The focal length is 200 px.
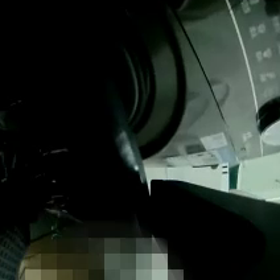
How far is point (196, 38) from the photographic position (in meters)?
0.17

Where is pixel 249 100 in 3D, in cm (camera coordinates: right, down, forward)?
(12.7, -3.9, 22.6)

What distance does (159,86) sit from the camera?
0.23 m

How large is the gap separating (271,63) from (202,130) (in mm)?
125

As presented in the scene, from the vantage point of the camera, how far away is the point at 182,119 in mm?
270

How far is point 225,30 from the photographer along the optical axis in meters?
0.16

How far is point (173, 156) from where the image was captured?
359 mm

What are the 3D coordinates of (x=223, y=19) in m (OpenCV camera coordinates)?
(0.076, -0.096, 0.150)

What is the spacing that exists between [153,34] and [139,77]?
59 mm

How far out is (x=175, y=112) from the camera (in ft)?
0.86

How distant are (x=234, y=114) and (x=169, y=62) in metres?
0.11

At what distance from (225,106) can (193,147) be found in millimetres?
101

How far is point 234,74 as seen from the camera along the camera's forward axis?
19.8 cm

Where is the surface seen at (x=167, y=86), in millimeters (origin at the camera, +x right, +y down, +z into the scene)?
(32, -60, 227)

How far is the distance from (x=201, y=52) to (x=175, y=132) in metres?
0.14

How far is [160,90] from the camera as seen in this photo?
23.4 centimetres

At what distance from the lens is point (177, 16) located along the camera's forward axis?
0.15m
